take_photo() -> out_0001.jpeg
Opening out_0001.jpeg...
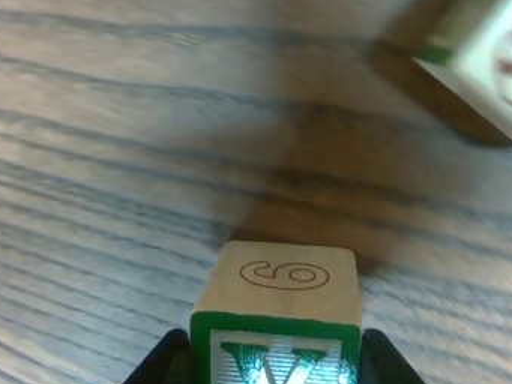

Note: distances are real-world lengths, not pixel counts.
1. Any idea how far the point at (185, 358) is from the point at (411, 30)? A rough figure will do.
The straight-line distance between the point at (185, 358) and the point at (411, 30) is 0.07 m.
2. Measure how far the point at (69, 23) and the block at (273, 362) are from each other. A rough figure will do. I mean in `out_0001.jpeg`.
Going straight from the point at (69, 23) to the block at (273, 362) covers 0.08 m.
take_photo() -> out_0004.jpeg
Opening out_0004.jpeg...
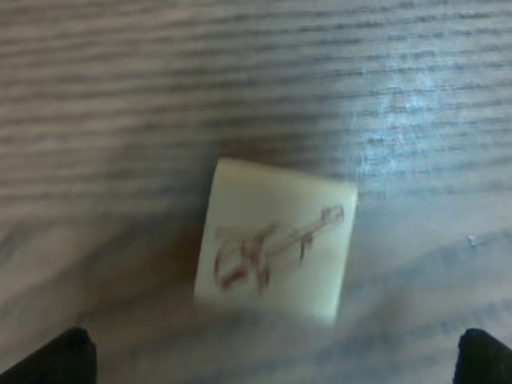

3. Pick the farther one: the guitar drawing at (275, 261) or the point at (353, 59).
Out of the guitar drawing at (275, 261) and the point at (353, 59), the one further from the camera is the point at (353, 59).
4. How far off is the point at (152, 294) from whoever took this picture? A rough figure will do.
The distance between the lens and the point at (152, 294) is 0.13 m.
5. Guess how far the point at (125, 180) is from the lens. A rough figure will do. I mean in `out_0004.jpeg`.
The point at (125, 180) lies at roughly 0.13 m from the camera.
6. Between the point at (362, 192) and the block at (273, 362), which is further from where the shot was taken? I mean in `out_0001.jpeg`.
Seen from the camera, of the block at (273, 362) and the point at (362, 192) the further one is the point at (362, 192).
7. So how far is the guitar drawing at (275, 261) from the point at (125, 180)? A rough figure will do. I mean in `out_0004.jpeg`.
Between the guitar drawing at (275, 261) and the point at (125, 180), the distance is 0.05 m.
